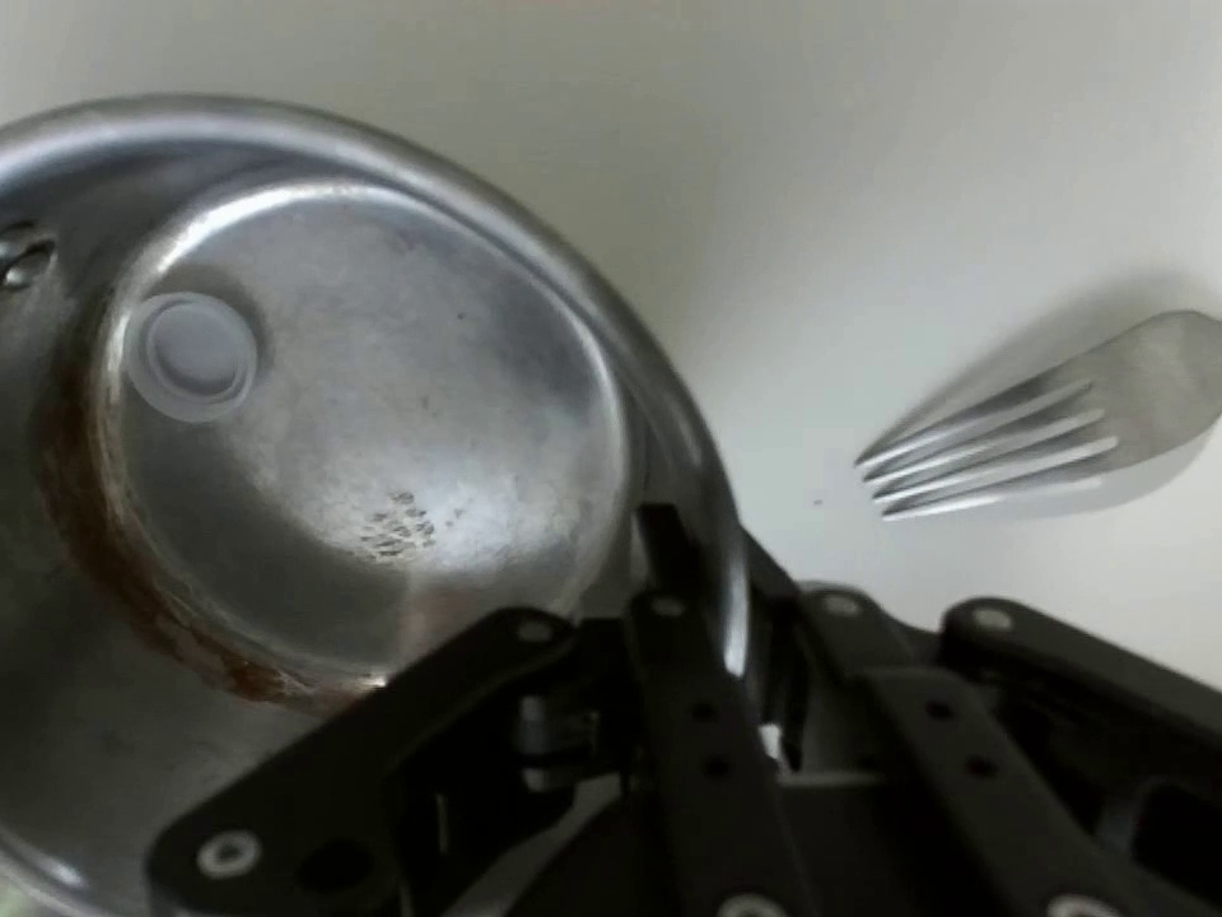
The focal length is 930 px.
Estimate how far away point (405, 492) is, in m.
0.228
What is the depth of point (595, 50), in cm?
19.3
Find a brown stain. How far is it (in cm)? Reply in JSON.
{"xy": [74, 479], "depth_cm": 21.5}
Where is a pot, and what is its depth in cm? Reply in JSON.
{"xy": [232, 412], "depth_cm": 22.1}
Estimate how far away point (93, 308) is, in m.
0.203
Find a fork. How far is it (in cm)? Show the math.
Location: (1132, 399)
Endpoints: (1087, 351), (1138, 463)
Size in the image = sqrt((1138 - 1087)**2 + (463 - 351)**2) = 123 px
Actual size ~ 2.7 cm
Depth = focal length * actual size / size in the image = 930 * 2.7 / 123 = 20.4 cm
